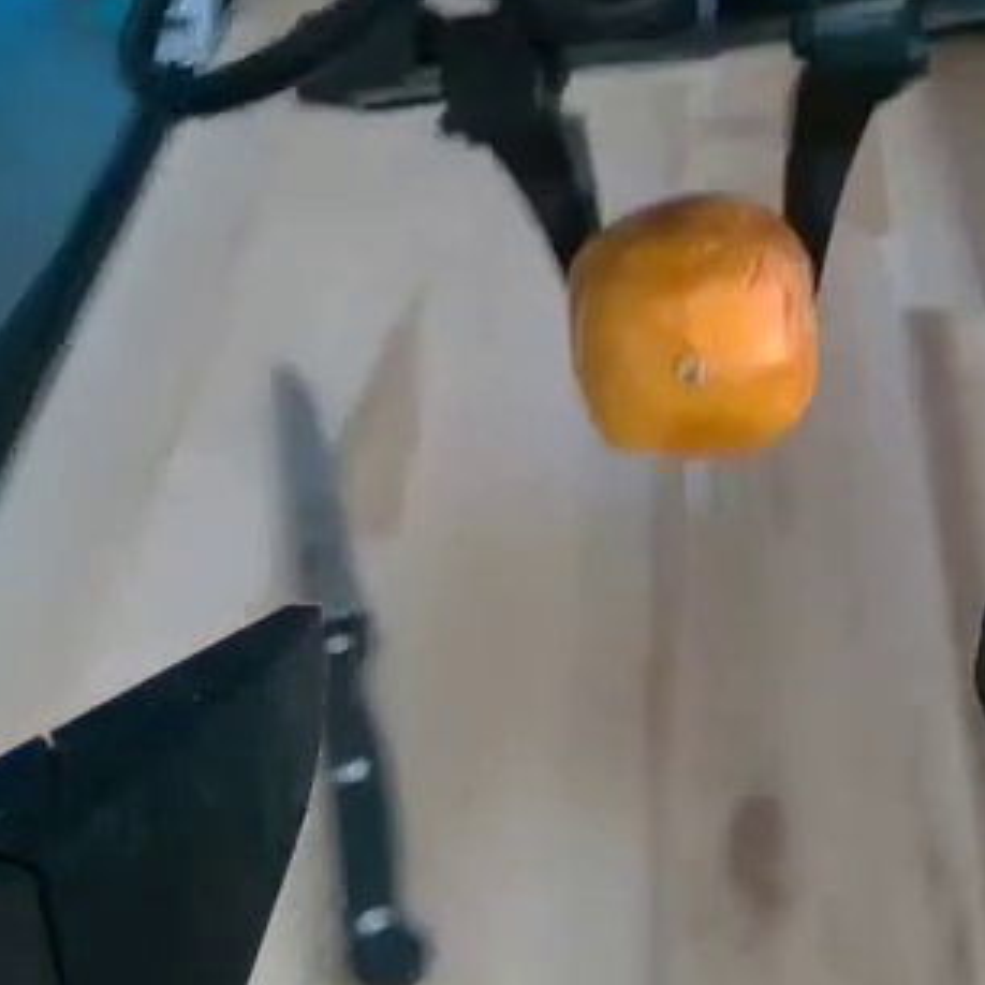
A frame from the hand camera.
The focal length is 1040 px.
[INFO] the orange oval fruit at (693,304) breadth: 5 centimeters
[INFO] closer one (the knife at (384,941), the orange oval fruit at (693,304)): The orange oval fruit
